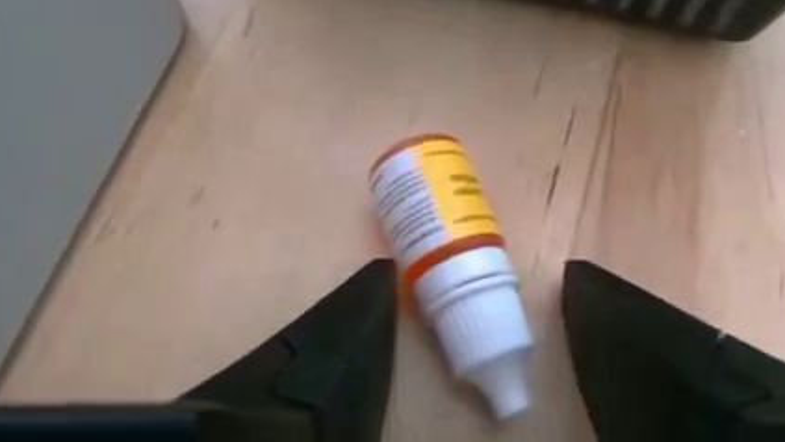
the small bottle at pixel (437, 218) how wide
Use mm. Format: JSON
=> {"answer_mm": 17}
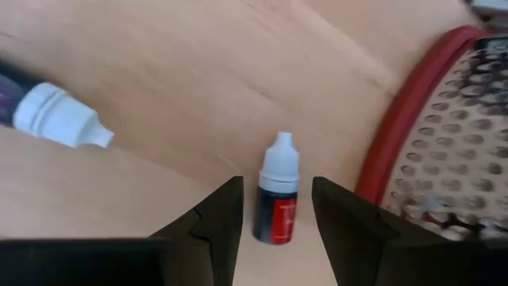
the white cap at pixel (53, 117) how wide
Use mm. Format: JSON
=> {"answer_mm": 16}
